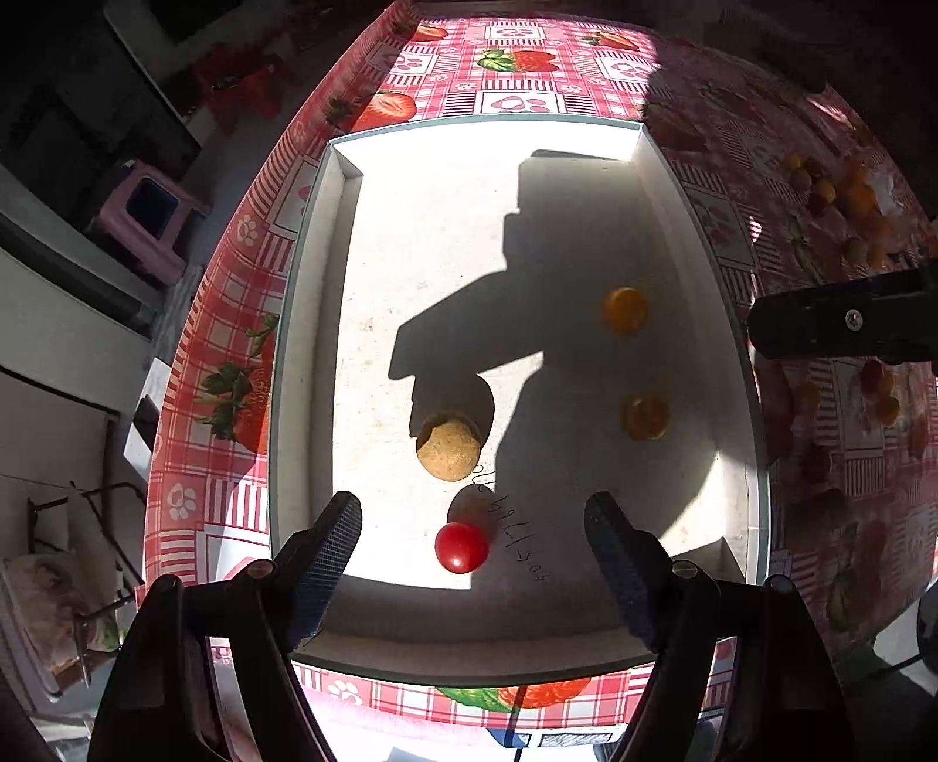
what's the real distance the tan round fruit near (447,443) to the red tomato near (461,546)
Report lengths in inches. 1.6 in or so.
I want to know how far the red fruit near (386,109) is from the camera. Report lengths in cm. Somewhere near 23.6 cm.
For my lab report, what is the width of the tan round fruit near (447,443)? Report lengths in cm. Approximately 2.6 cm.
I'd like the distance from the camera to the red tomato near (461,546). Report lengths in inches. Around 5.2 in.
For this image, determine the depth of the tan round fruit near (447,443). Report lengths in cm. Approximately 14.1 cm.
